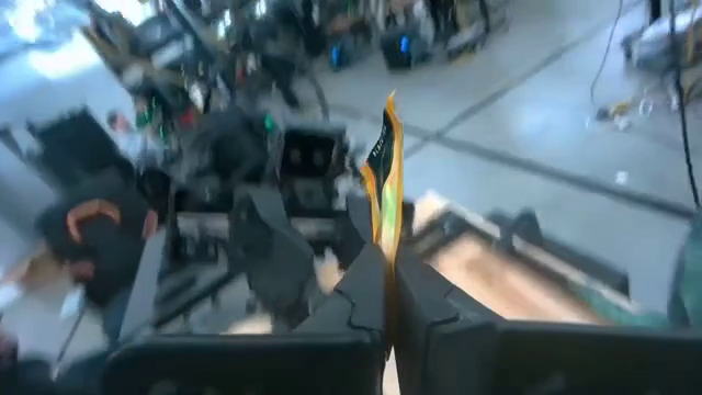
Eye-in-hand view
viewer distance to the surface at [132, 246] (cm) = 195.8
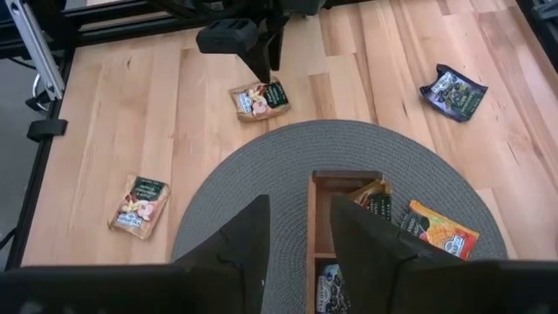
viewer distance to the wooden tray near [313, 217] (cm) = 28.9
